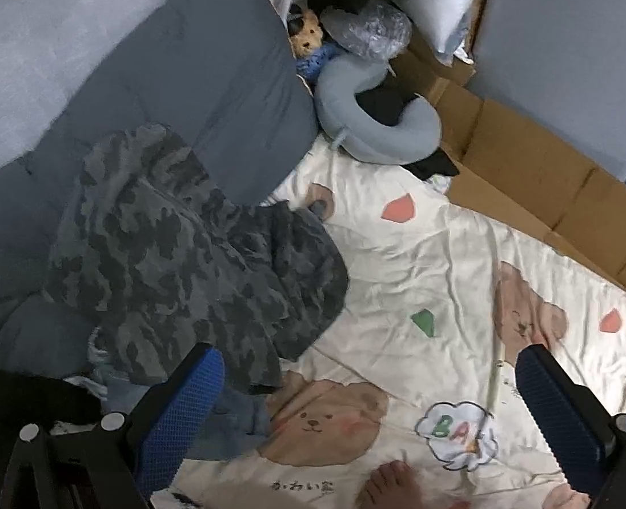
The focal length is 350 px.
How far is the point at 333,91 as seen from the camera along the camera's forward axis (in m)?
0.65

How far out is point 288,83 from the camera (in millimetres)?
607

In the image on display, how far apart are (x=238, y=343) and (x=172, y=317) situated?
4.12 inches

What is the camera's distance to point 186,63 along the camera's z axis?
0.47 metres

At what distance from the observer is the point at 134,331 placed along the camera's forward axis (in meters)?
0.42

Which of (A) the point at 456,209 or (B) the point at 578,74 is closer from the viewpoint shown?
(B) the point at 578,74

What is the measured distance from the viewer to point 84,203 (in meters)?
0.39

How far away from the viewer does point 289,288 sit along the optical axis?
59.9 centimetres

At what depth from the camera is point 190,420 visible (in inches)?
3.66

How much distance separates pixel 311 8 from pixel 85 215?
643mm

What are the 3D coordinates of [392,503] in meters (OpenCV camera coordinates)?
(0.109, 0.394, 0.446)

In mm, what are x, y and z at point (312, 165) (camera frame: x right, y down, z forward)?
(-4, -184, 718)

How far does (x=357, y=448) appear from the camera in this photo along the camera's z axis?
1.657 ft

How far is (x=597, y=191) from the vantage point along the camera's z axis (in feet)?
1.85

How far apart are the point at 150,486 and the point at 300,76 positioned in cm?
71.1

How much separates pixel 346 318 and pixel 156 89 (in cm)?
50.7

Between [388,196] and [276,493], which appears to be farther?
[388,196]

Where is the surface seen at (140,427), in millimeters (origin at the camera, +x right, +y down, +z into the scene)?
(-46, 43, 74)

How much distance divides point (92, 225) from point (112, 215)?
3.2 centimetres

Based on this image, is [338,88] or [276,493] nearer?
[276,493]

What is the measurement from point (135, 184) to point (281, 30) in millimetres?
369
